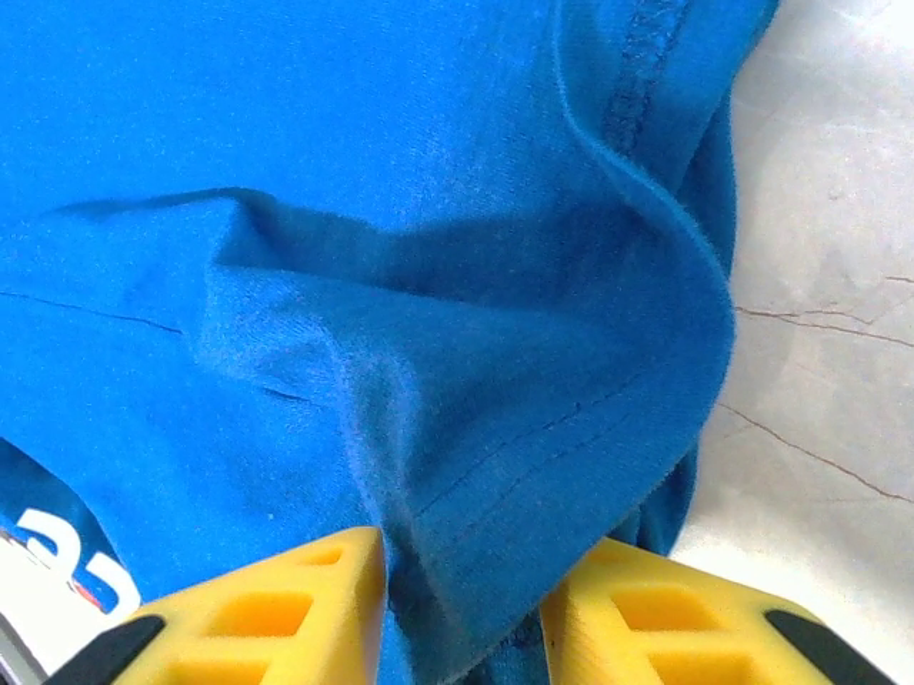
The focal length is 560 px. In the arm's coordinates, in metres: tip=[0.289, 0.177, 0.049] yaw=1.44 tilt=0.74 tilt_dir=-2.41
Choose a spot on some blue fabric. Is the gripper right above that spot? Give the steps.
Blue fabric: pixel (373, 260)
Where the gripper would land: (459, 556)
Offset right in the image ≈ -0.033 m
Offset up in the image ≈ 0.054 m
Image right, in the arm's axes = (cos(yaw), sin(yaw)) = (cos(1.44), sin(1.44)) = (0.130, 0.991)
Image up, in the arm's axes = (-sin(yaw), cos(yaw)) = (-0.991, 0.130)
Move = offset right × image right + offset up × image up = -0.033 × (0.130, 0.991) + 0.054 × (-0.991, 0.130) = (-0.058, -0.026) m
Goal = tip + move = (0.289, 0.177) + (-0.058, -0.026) = (0.231, 0.151) m
Distance to move = √((-0.058)² + (-0.026)²) = 0.064 m
Lined up (within 0.02 m)? 0.064 ≥ 0.02, so no
